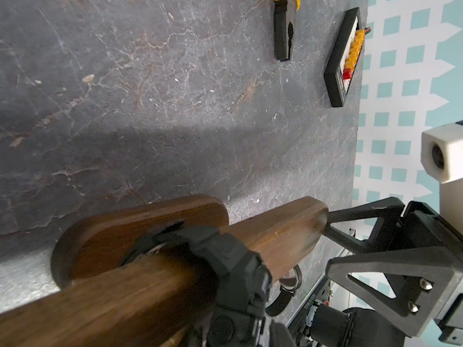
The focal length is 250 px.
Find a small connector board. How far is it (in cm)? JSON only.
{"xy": [339, 70], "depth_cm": 38.5}
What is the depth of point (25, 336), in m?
0.063
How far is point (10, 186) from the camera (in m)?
0.118
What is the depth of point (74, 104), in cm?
13.4
